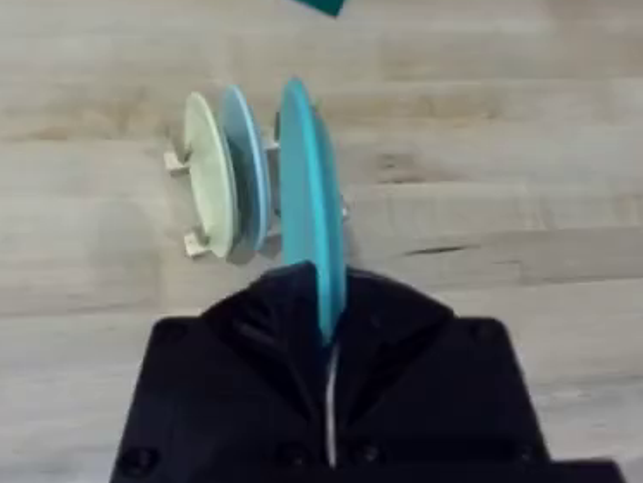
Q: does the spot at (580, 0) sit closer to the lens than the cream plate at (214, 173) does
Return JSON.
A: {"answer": false}
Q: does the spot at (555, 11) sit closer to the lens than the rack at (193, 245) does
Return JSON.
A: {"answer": false}
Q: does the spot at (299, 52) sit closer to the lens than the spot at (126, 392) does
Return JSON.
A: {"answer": false}
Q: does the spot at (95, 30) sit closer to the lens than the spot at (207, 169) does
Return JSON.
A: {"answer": false}
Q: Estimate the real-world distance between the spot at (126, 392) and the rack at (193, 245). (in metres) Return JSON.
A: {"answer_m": 0.116}
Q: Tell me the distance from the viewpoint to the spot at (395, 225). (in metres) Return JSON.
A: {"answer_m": 0.510}
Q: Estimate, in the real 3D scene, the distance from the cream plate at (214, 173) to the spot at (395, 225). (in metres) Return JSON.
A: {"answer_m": 0.164}
